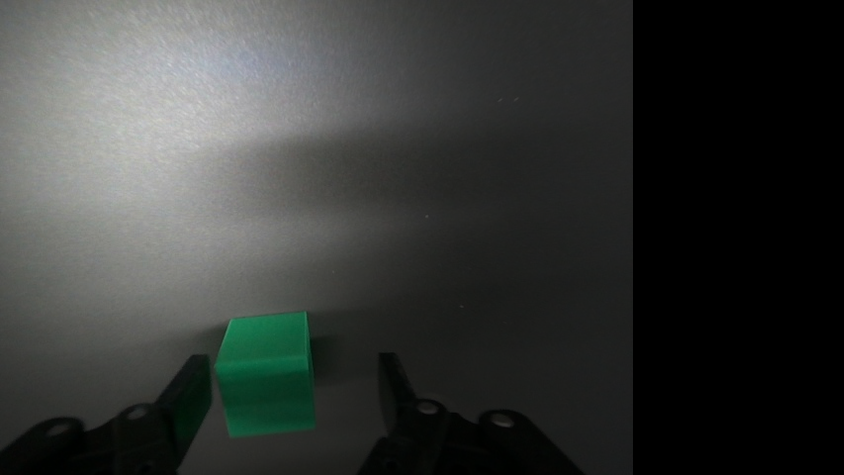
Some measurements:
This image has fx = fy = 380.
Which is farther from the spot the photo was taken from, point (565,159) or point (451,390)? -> point (451,390)
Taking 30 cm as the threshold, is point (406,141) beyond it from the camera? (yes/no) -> no
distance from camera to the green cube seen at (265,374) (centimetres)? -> 13.9 cm
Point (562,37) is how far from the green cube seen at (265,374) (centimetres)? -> 16.6 cm
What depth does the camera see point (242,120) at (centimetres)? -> 14.6 cm
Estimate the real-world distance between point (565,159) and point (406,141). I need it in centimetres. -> 6.6 cm
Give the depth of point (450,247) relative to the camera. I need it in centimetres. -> 16.5 cm
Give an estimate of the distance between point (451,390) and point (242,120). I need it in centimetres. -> 15.8 cm
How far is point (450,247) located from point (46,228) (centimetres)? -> 16.9 cm
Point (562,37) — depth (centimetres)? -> 14.1 cm
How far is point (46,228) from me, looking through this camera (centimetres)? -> 15.6 cm
